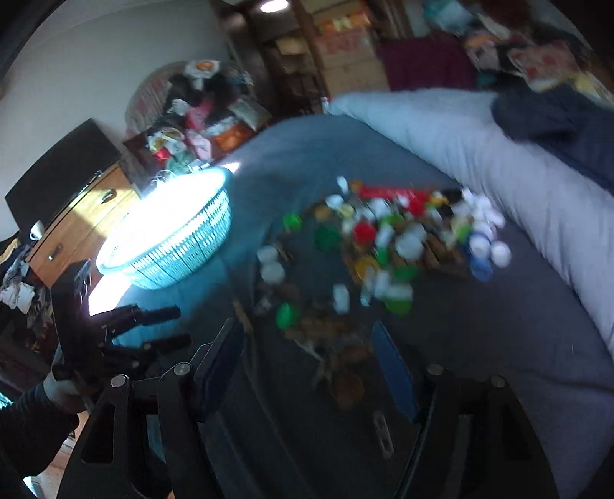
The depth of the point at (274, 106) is 2.229 m.
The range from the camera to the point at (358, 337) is 0.233 m.
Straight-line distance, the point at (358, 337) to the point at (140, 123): 2.059 m.
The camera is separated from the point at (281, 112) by 2.419 m.
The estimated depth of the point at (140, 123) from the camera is 1.270 m.
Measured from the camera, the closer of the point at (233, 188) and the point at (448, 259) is the point at (448, 259).
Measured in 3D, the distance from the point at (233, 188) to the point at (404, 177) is 0.474 m.
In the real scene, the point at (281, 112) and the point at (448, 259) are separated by 2.825 m, point to point.
